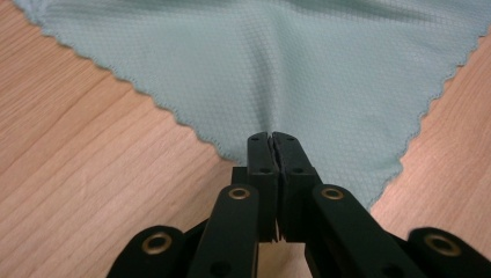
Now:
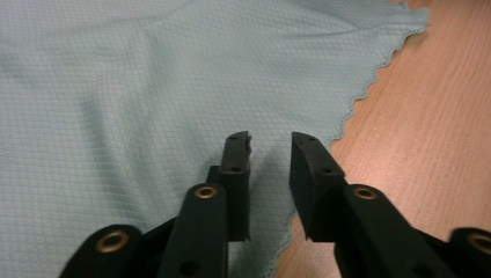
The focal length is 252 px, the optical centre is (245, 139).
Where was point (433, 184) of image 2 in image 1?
out of view
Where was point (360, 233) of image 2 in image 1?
on the gripper
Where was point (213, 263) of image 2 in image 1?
on the gripper
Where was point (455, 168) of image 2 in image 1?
out of view
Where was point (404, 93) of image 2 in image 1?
out of view
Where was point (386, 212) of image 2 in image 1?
on the gripper
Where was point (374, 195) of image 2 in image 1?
on the gripper
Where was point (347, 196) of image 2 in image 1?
on the gripper
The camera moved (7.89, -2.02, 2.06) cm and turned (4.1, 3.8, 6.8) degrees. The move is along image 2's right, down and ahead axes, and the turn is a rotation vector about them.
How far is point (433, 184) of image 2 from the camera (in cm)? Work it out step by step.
Match in image 1: out of view, so can't triangulate
Depth ≈ 11.4 cm
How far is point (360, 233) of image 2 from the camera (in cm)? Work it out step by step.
Match in image 1: it moves with the camera, so can't triangulate
Depth ≈ 5.6 cm
